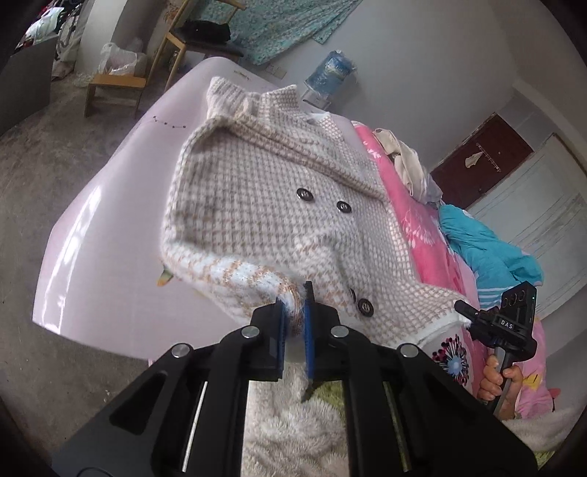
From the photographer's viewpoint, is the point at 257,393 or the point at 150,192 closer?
the point at 257,393

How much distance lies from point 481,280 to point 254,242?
88.4cm

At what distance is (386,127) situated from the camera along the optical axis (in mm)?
2163

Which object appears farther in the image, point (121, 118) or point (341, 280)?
point (121, 118)

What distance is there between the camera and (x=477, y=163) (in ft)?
7.052

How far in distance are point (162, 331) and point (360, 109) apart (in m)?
2.371

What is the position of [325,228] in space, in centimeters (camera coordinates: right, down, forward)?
(4.2, -0.8, 31.3)

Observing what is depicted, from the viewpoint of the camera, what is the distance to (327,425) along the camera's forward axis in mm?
151

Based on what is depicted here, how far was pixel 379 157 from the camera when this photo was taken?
2.359 ft

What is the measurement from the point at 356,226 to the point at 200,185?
0.822 feet

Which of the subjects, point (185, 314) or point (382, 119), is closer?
point (185, 314)

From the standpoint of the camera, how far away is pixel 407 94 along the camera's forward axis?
1806 mm

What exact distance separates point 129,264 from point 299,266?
0.180m

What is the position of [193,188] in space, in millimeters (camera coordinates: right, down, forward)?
(-110, -49, 222)

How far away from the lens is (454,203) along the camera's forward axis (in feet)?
7.980

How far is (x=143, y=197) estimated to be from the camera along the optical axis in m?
0.193

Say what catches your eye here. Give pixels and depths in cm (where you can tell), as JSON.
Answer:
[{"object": "teal garment", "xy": [488, 249], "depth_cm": 65.8}, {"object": "wooden chair", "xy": [176, 43]}, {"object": "pale lilac sheet", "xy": [110, 205], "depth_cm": 16.9}]

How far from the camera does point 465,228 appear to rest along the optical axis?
2.506 feet
